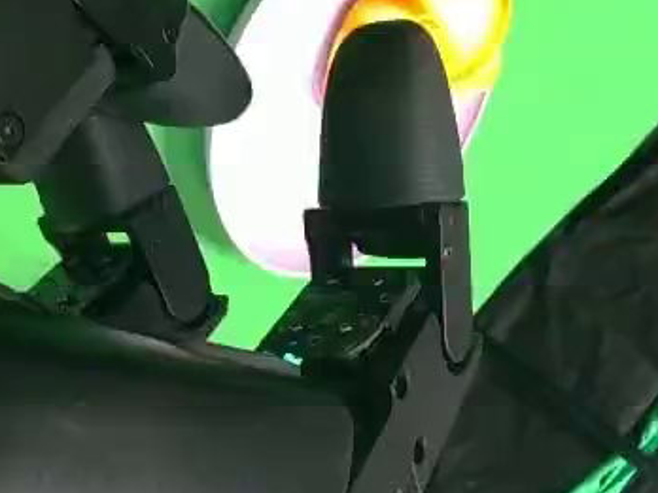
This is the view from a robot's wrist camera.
depth of the point at column 277, row 284
No need to be exact. Answer: 40 cm
At what distance from the camera does the point at column 280, row 225 appear? No need to be exact. Answer: 37 cm
I want to know how far the point at column 282, row 148 is from the camera. No need to be exact. Answer: 35 cm
Range to the point at column 190, row 110? No need to be exact. Answer: 12 cm
Where along the depth axis is the point at column 318, row 36, counting from the camera? No need to be exact. Answer: 33 cm
Say the depth of the point at column 456, row 282. No need to be exact. Answer: 13 cm
Q: distance between the point at column 318, row 36 and the point at column 401, row 82? No need to be exact. Answer: 21 cm
How far from the camera would you say the point at column 401, row 82 is? No need to be exact. Answer: 14 cm
